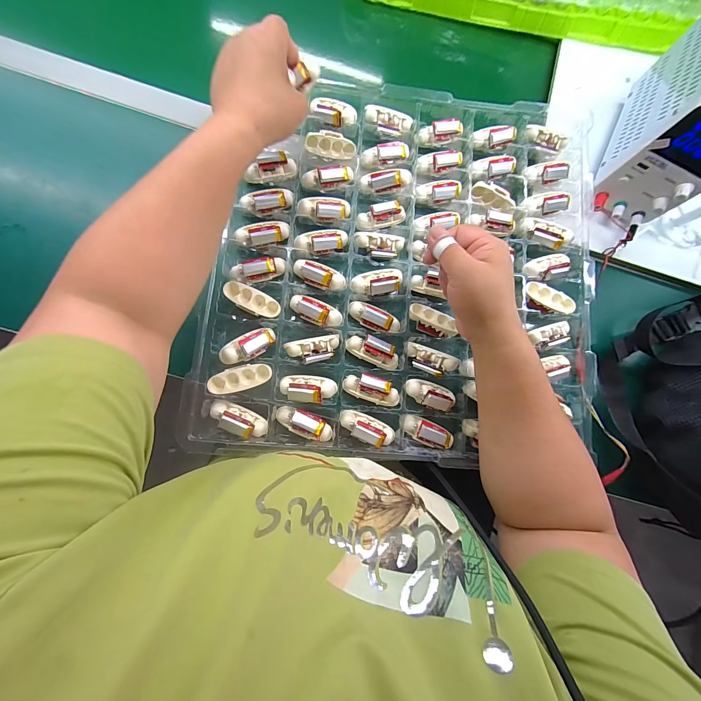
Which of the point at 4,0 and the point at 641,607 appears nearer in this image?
the point at 641,607

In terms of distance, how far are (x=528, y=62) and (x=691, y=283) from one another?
1.378 ft

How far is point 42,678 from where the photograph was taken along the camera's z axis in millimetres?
99

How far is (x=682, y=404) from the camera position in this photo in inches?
13.86

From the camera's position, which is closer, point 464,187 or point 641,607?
point 641,607

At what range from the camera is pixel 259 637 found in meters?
0.144

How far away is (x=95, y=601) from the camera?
4.84 inches

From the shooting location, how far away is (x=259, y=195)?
0.369m

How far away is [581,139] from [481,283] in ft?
1.037

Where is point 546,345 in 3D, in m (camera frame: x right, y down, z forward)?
(0.234, -0.006, 0.379)

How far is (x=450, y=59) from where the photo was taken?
52.7 cm

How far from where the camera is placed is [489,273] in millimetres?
270

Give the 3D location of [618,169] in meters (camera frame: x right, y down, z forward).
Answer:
(0.322, -0.218, 0.380)

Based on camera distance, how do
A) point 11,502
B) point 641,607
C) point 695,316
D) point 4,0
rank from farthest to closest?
1. point 4,0
2. point 695,316
3. point 641,607
4. point 11,502

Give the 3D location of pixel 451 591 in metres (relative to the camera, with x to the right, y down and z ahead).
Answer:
(0.066, 0.157, 0.205)

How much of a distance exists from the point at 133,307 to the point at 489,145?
0.451m

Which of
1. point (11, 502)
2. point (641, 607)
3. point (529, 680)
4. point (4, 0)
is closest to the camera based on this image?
point (11, 502)

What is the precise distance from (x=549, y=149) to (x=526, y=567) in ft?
1.573

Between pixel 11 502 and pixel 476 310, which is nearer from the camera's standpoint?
pixel 11 502

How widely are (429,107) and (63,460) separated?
50.6 centimetres

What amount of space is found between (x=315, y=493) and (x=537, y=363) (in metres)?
0.224

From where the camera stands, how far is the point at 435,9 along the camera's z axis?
0.461 metres

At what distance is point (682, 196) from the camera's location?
35.9cm
